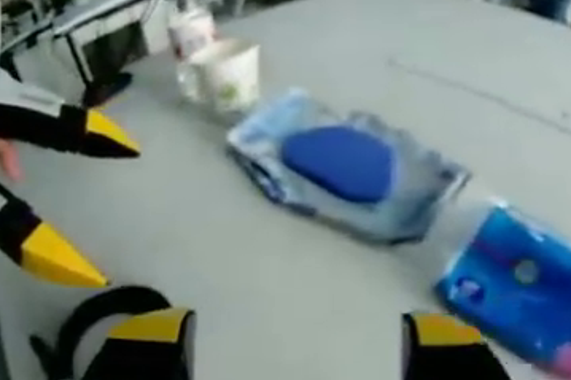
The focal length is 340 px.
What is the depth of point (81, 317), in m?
0.196
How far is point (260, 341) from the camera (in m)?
0.185
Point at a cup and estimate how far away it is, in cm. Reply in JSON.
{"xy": [225, 65], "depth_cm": 32.6}
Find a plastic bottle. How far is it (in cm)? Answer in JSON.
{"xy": [190, 26], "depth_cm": 36.0}
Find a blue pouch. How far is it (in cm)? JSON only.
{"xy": [388, 199], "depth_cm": 25.3}
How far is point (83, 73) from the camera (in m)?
1.458
